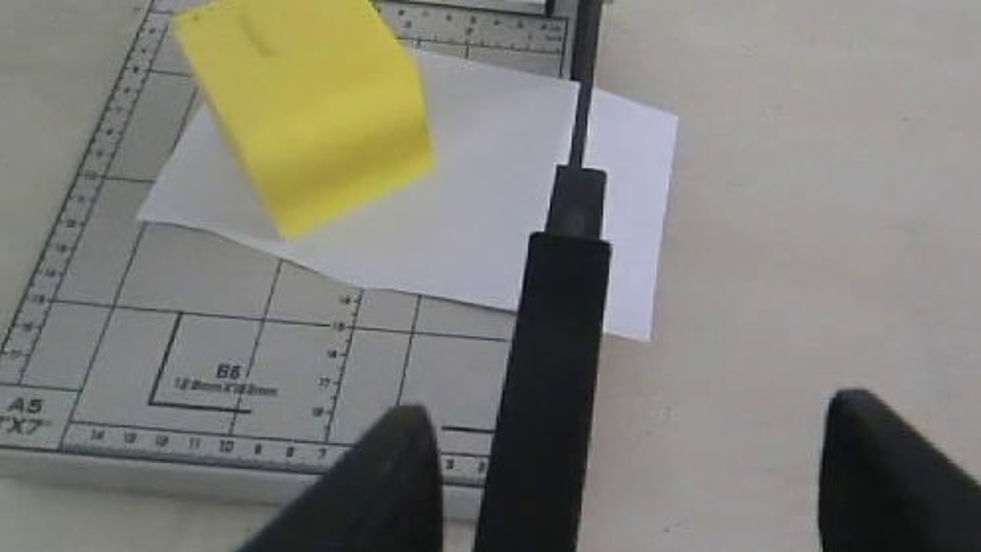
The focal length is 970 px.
Range to the paper at pixel [447, 236]?
353 millimeters
How far left/right must the TCP travel to sit in line with the yellow cube at pixel [311, 88]?
Left: 100 millimeters
In the left-right direction, how far is the paper at pixel [447, 236] from the fingers?
Left: 64 millimeters
Quick check: fingertips to the yellow cube at pixel [311, 88], along the approach axis, how far?
206 millimeters
